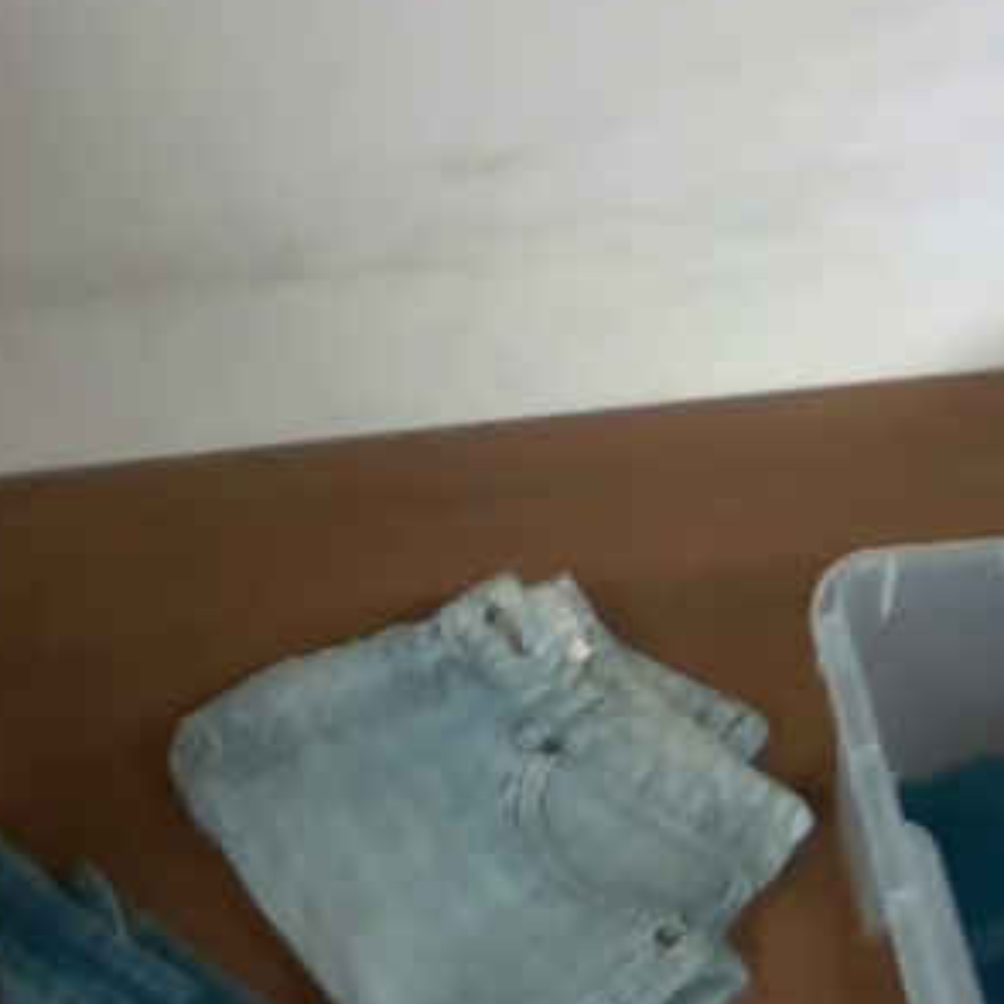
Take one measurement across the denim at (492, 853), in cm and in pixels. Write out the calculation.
Real size ≈ 21.6 cm
Opposite edges: (323, 986), (705, 687)
Apparent size = sqrt((705 - 323)^2 + (986 - 687)^2) = 485 px
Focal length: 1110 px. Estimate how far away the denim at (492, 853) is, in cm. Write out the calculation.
Distance from the camera = focal length * real size / apparent size = 1110 * 21.6 / 485 = 49.4 cm
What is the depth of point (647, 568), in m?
0.60
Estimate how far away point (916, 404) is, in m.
0.67
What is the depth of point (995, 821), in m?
0.41
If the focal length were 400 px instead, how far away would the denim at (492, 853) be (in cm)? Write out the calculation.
Distance from the camera = focal length * real size / apparent size = 400 * 21.6 / 485 = 17.8 cm
